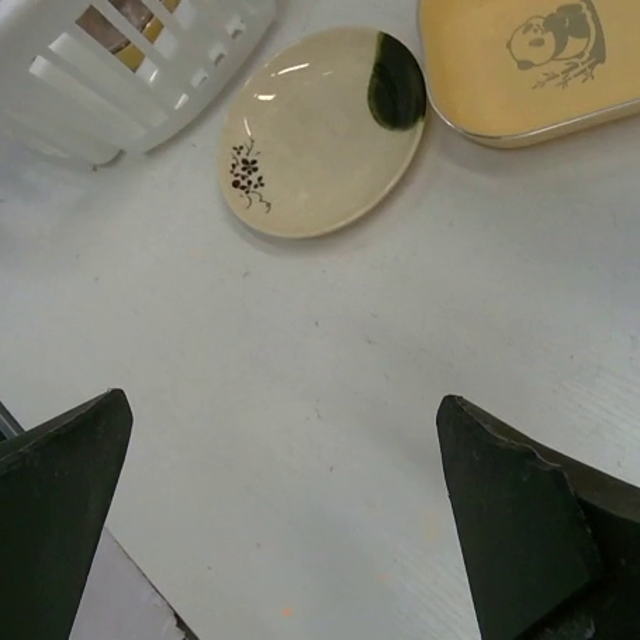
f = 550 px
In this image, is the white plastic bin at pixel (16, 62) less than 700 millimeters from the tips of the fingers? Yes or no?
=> Yes.
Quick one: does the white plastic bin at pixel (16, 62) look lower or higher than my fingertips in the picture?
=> Higher.
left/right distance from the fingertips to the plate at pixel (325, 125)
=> Right 18 millimeters.
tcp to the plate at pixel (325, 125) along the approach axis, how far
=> Around 271 millimeters.
